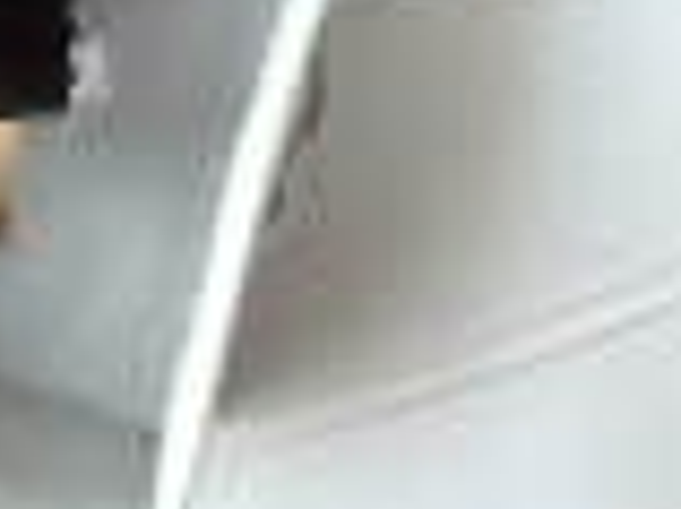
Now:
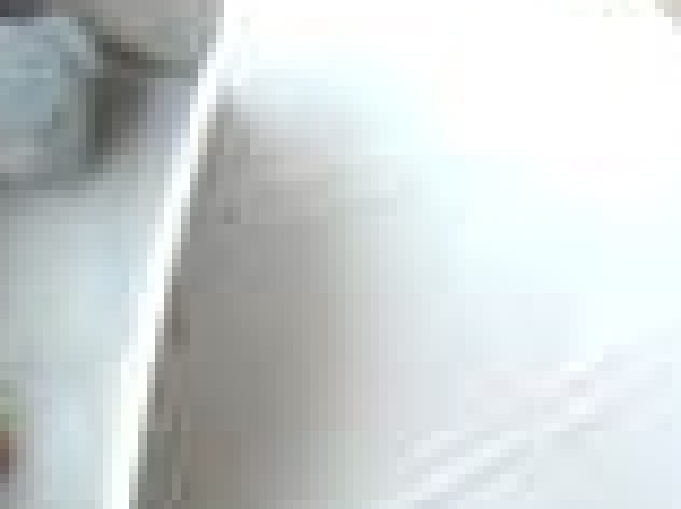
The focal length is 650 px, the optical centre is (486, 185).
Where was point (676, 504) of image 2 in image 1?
out of view
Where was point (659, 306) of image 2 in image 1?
out of view
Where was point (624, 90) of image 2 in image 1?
out of view
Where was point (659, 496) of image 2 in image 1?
out of view
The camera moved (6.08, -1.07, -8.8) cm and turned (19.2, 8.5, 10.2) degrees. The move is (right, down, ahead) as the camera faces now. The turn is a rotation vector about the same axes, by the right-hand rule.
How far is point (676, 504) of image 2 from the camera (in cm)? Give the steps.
Same point in image 1: out of view, so can't triangulate
Depth ≈ 49.4 cm
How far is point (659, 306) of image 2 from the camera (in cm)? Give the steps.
Same point in image 1: out of view, so can't triangulate
Depth ≈ 53.9 cm
